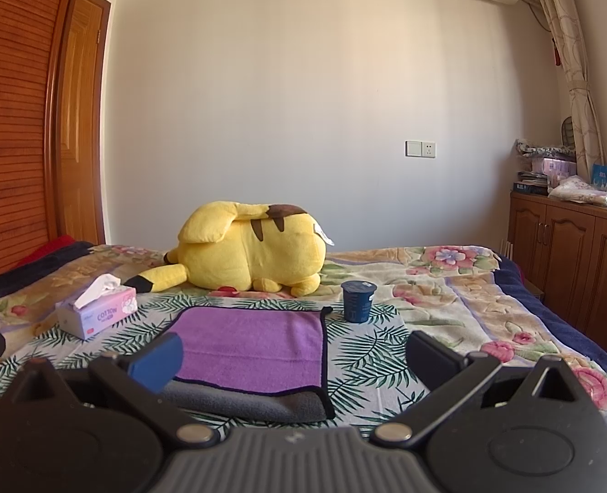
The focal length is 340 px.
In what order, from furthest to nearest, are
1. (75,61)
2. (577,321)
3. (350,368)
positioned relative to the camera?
(75,61) > (577,321) > (350,368)

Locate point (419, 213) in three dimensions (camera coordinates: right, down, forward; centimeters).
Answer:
(63.0, -18.4, 176.1)

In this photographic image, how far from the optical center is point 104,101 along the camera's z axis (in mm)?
1739

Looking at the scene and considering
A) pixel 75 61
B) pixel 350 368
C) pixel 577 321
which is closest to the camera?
pixel 350 368

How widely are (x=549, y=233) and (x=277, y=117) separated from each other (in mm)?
1505

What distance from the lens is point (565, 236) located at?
1.160 metres

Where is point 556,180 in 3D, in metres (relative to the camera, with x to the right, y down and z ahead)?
(1.257, -0.334, 1.308)

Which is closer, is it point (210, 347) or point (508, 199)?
point (210, 347)

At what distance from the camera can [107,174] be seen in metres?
1.848

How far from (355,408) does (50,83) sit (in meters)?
1.234

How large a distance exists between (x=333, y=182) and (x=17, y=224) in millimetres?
1467

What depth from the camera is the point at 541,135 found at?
157.6cm

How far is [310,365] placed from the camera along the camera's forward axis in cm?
46.3

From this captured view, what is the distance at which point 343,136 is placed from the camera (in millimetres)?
1711

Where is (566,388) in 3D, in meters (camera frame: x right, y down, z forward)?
(0.069, 0.037, 0.063)

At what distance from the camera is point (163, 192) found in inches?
73.02

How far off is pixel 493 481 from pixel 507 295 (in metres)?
0.877

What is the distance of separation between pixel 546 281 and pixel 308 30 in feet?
5.849

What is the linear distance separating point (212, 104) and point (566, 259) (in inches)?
76.40

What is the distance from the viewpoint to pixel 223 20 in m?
1.600

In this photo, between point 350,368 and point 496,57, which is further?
point 496,57

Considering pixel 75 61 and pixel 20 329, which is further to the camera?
pixel 75 61

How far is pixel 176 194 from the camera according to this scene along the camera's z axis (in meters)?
1.850
